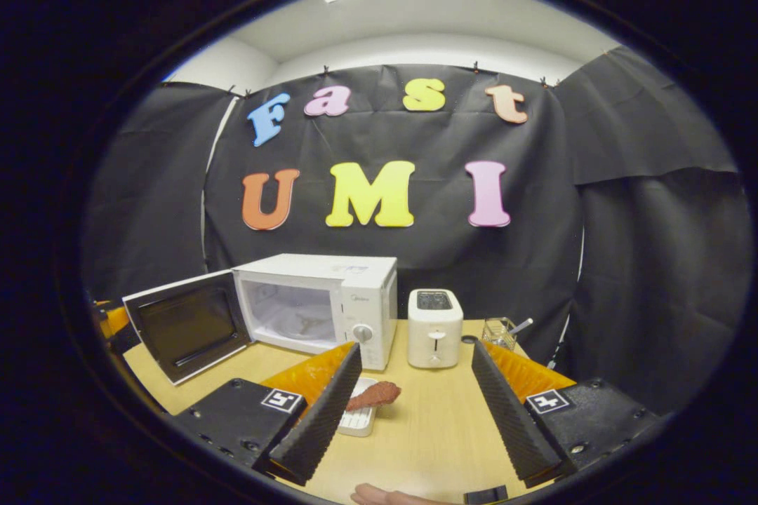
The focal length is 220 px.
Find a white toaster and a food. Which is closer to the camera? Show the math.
White toaster: at (434, 309), depth ≈ 50.8 cm
Food: at (382, 393), depth ≈ 29.5 cm
Compare the depths: 29.5 < 50.8
Closer: food
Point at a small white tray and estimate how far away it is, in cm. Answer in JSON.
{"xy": [356, 419], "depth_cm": 27.9}
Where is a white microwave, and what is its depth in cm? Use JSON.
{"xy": [313, 302], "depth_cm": 75.9}
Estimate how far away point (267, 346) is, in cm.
50.2
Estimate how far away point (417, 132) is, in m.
0.810
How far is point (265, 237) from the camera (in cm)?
81.2
